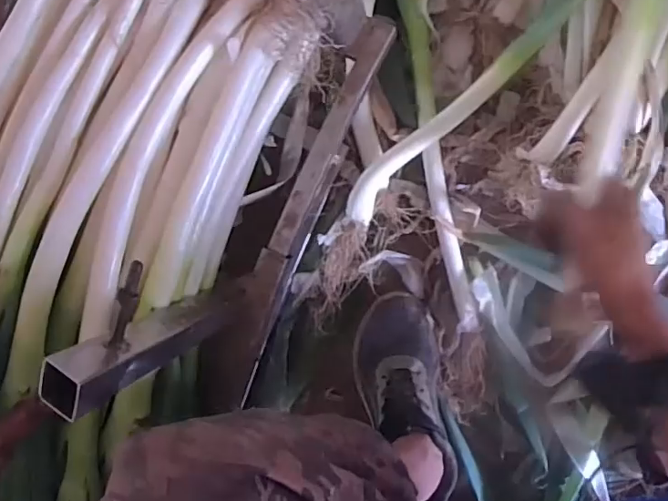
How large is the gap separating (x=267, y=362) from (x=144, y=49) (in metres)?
0.420

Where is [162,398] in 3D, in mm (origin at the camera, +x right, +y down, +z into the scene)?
(-143, 117, 424)

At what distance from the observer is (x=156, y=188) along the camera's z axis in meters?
0.418

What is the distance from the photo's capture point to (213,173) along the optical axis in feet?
1.356

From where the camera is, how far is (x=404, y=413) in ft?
2.002

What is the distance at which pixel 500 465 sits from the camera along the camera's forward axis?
662mm

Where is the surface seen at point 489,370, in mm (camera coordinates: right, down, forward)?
(184, 149, 659)

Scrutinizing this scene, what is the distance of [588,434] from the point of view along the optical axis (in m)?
0.627

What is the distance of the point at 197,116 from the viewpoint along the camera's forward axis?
41.1 cm

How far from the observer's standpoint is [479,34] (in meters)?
0.620

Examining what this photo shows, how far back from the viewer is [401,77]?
0.635 meters

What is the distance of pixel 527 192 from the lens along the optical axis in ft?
1.805

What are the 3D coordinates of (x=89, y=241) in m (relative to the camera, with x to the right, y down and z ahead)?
(-0.189, -0.001, 0.398)

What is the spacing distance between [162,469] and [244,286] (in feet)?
0.848
